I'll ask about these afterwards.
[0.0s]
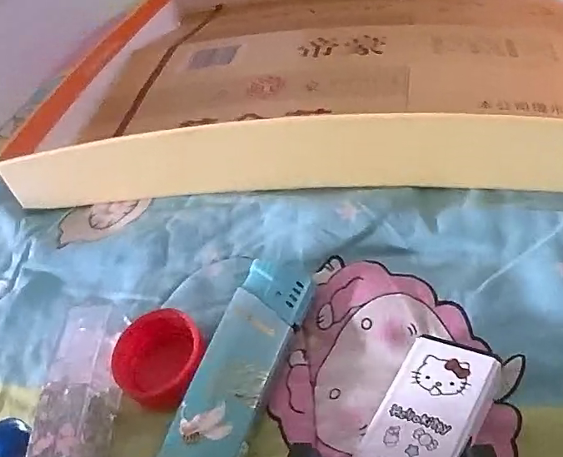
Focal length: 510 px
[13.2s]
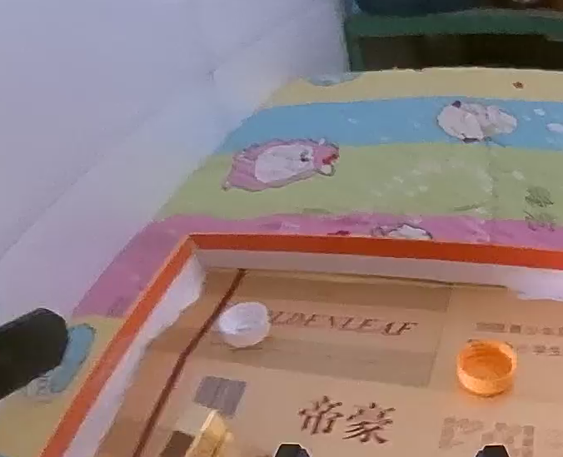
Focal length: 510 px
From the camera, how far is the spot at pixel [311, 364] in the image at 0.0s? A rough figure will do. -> 15 cm
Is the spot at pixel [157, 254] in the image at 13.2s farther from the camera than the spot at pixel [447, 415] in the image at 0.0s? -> Yes
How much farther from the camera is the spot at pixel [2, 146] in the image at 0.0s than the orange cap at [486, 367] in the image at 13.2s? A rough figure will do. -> 8 cm
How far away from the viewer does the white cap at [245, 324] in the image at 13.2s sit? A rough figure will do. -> 31 cm
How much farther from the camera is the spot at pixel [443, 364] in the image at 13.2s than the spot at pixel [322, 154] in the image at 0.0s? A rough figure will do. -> 7 cm
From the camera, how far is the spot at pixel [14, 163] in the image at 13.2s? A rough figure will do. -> 36 cm
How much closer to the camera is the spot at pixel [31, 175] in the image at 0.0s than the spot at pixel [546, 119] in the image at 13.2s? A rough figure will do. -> 26 cm
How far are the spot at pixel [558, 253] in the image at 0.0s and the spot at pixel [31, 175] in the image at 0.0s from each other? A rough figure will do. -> 22 cm
